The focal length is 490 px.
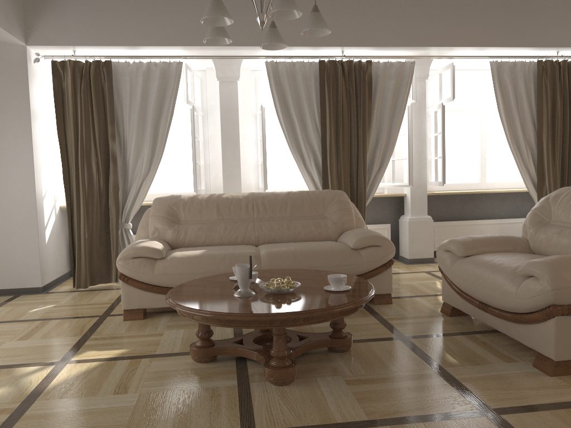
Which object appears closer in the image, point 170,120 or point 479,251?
point 479,251

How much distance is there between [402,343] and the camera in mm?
2959

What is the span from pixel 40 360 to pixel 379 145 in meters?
3.68

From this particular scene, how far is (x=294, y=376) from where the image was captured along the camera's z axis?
242cm

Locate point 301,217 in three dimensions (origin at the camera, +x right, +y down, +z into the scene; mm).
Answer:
(145, 27, 4346)

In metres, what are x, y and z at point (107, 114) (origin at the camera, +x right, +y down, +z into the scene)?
(-1.73, -0.97, 4.81)

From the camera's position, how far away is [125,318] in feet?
11.9

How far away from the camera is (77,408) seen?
2220mm

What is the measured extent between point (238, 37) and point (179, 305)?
3159mm

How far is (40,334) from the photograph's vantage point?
336 cm

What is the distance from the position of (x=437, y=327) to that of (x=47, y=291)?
3.59 m

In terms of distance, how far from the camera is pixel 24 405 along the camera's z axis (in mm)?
2264

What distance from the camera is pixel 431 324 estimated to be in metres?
3.32

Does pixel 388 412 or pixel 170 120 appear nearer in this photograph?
pixel 388 412

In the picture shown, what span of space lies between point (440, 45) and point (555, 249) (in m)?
2.74

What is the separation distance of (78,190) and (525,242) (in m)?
3.93

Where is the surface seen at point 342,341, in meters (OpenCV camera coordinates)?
(0.32, 0.72, 2.80)

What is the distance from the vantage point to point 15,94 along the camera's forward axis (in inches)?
179

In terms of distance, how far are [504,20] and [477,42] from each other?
1.21ft

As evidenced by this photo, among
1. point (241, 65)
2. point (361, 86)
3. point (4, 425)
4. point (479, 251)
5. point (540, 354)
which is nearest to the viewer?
point (4, 425)

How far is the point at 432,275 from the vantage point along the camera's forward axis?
196 inches

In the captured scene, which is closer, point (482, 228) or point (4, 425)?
point (4, 425)

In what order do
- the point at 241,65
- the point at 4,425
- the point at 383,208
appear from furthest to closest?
1. the point at 383,208
2. the point at 241,65
3. the point at 4,425
